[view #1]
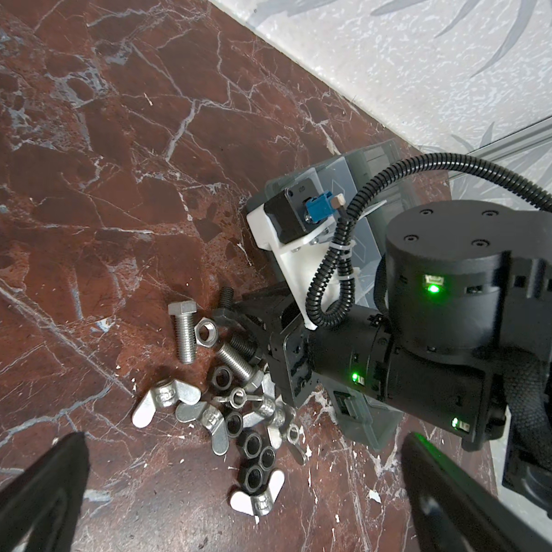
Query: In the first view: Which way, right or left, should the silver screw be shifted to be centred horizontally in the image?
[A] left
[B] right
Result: B
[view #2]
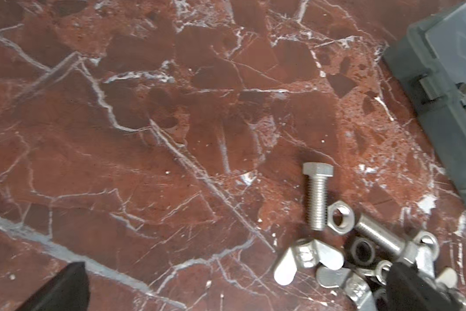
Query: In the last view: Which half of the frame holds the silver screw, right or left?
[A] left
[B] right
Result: B
